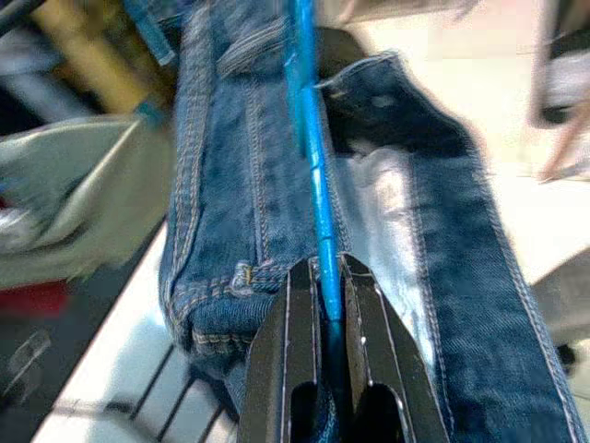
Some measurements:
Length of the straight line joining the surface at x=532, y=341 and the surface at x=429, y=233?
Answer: 2.3 inches
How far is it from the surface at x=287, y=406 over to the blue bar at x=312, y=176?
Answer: 2.7 inches
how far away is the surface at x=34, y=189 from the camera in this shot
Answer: 14.9 inches
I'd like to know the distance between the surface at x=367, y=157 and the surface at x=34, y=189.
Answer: 13.9 inches
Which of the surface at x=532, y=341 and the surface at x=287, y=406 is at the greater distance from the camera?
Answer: the surface at x=532, y=341
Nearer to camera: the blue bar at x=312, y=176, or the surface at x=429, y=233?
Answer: the blue bar at x=312, y=176
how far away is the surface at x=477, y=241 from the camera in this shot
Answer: 6.5 inches
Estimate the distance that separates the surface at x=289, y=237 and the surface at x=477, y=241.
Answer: 3.4 inches
